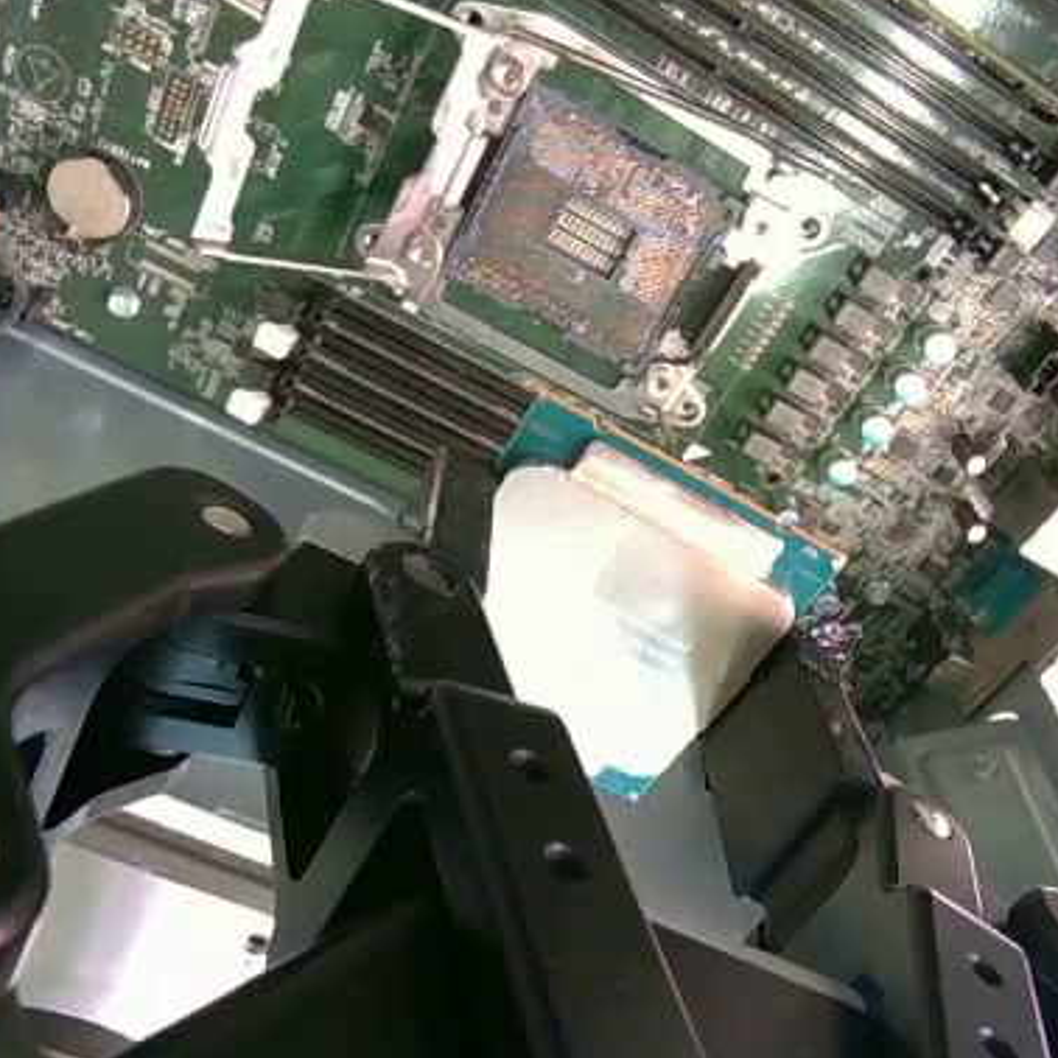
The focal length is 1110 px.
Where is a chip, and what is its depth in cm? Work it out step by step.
Position in the image: (589, 233)
Edge pixels: (489, 176), (690, 281)
Size in the image = √((690 − 489)² + (281 − 176)²) = 227 px
Physical size ≈ 5.6 cm
Distance = focal length × physical size ÷ size in the image = 1110 × 5.6 ÷ 227 = 27.4 cm
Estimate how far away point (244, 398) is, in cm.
28.8
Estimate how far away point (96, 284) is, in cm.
28.9
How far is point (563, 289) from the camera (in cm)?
28.4
